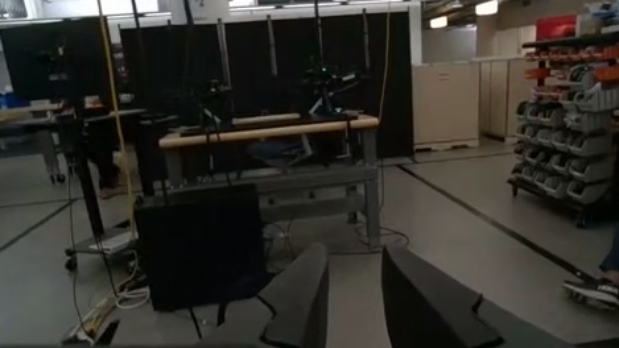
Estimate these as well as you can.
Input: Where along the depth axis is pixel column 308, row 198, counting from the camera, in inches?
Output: 112.3 in.
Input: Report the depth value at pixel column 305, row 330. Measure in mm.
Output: 62 mm.
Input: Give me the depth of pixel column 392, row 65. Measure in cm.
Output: 499.6 cm.
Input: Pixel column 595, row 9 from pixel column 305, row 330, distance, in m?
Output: 3.458 m.
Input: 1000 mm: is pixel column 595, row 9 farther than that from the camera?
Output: Yes.
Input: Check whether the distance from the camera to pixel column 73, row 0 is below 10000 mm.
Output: Yes.
